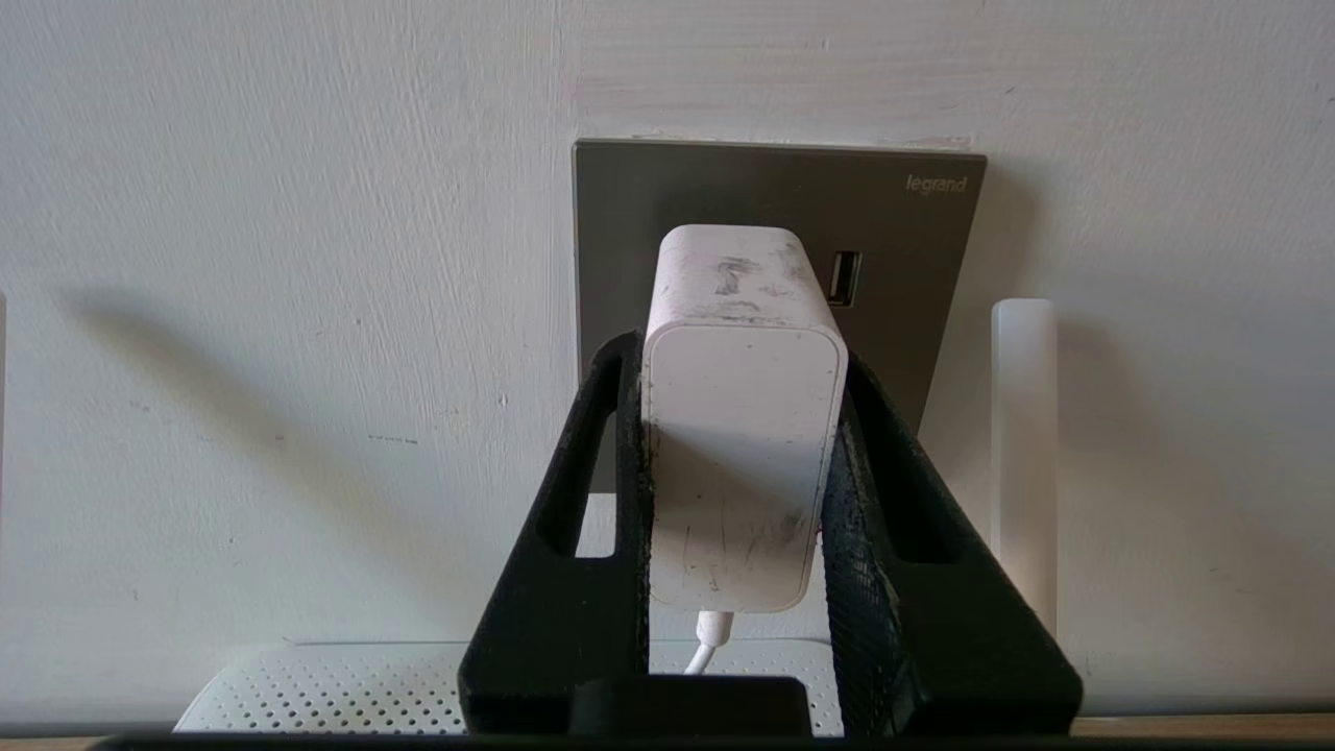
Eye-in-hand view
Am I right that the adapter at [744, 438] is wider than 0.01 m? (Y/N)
Y
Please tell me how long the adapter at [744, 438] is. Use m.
0.070
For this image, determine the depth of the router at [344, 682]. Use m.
0.208
